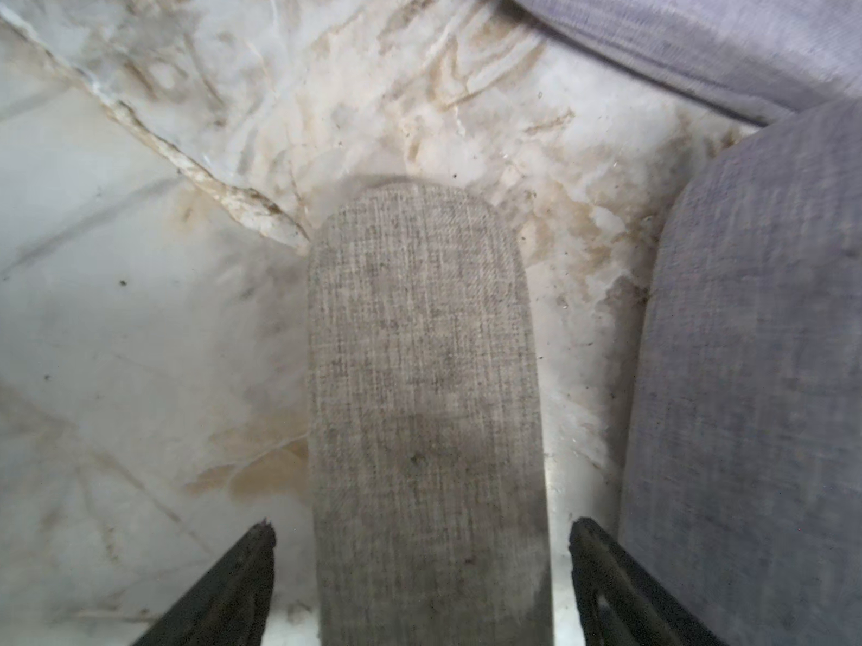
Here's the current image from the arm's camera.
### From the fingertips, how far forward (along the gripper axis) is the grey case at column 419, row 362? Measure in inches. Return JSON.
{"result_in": 0.5}

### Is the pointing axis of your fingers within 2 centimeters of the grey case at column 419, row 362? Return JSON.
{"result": false}

